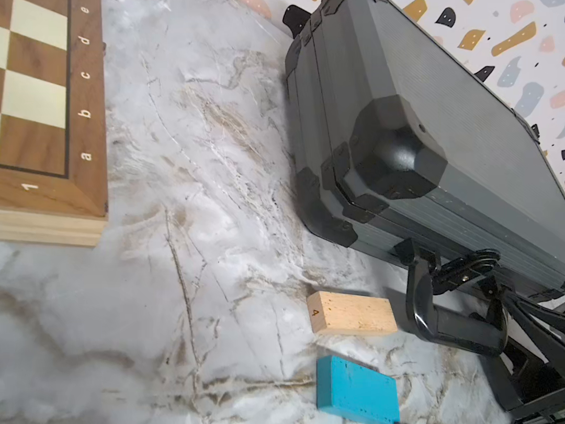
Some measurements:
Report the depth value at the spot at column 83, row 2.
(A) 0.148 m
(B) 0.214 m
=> (B) 0.214 m
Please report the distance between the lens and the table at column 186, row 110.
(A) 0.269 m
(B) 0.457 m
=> (A) 0.269 m
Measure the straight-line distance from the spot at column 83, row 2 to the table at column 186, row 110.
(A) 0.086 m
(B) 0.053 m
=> (A) 0.086 m
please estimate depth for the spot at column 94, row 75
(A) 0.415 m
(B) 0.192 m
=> (B) 0.192 m
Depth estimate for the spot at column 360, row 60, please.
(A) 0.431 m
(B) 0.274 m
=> (B) 0.274 m
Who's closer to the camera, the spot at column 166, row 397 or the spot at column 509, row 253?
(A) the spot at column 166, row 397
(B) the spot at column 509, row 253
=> (A) the spot at column 166, row 397
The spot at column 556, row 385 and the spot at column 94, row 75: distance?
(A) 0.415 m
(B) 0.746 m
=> (A) 0.415 m
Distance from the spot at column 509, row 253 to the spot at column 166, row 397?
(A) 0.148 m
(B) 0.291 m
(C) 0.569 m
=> (B) 0.291 m
